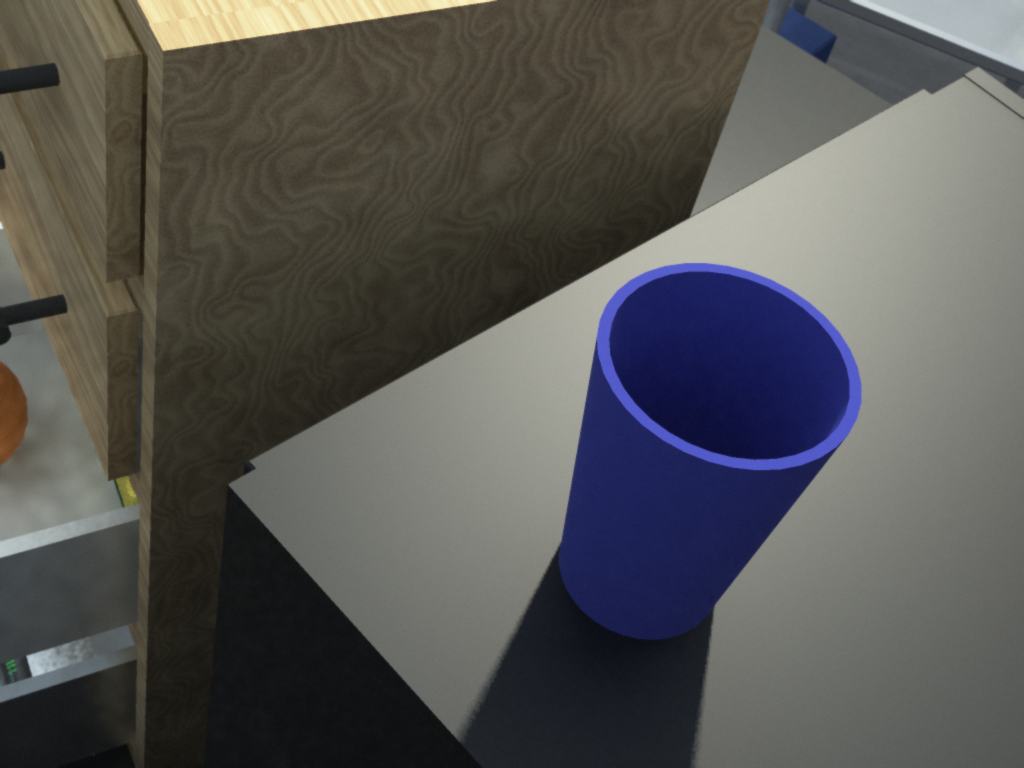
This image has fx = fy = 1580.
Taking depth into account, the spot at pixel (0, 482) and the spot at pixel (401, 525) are 41.2 cm apart.
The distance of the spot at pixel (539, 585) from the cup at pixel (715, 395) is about 7.2 cm.
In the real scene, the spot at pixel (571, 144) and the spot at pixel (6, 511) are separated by 36.0 cm, point to point.
